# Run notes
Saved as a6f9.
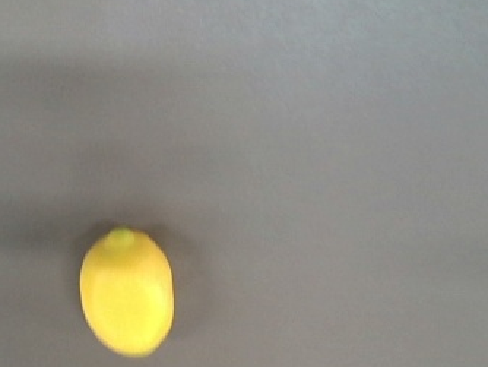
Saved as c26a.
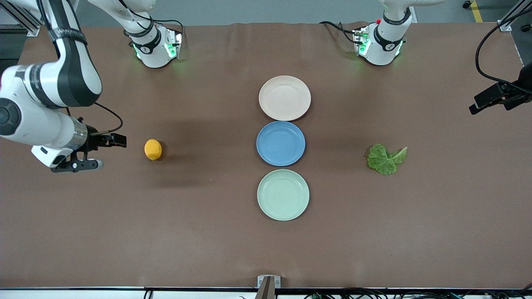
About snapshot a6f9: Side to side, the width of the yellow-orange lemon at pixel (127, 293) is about 62 millimeters.
